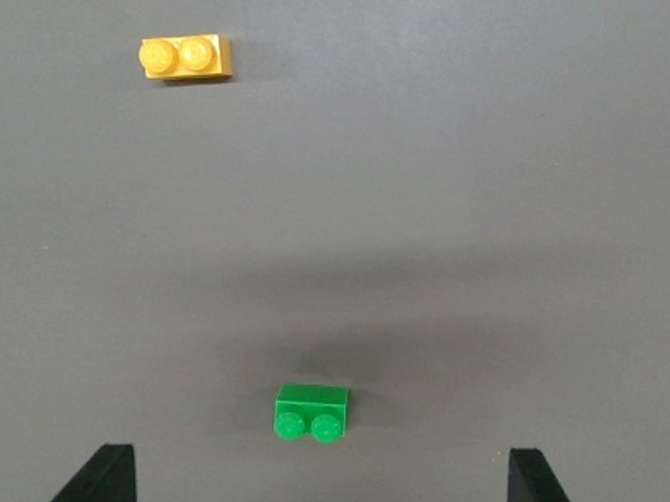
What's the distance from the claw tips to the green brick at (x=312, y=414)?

16.0in

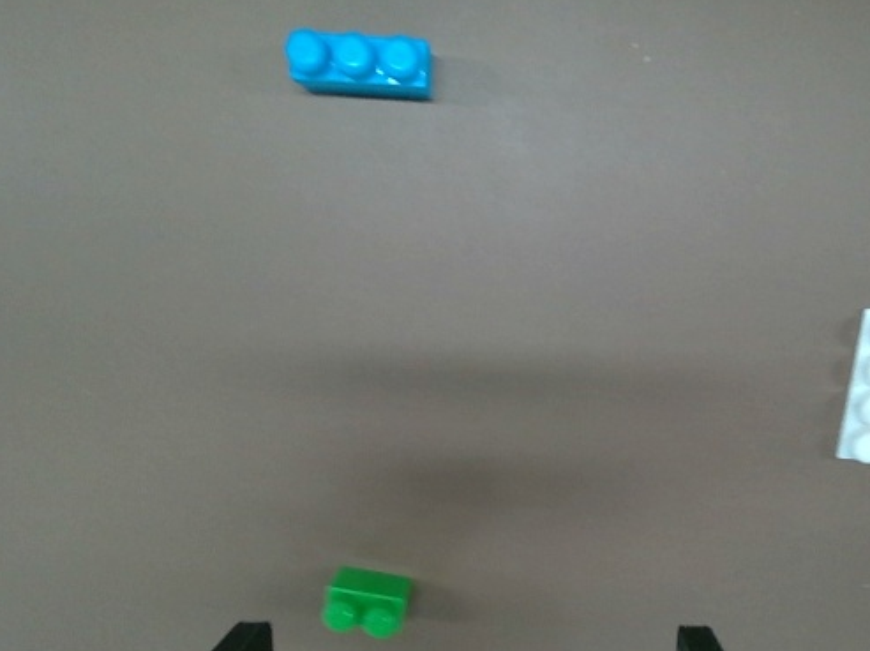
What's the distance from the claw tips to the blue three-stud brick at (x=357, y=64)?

16.3in

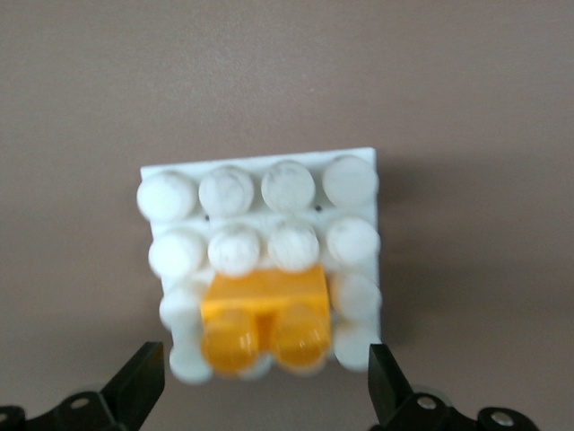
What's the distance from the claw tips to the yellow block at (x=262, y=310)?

0.8in

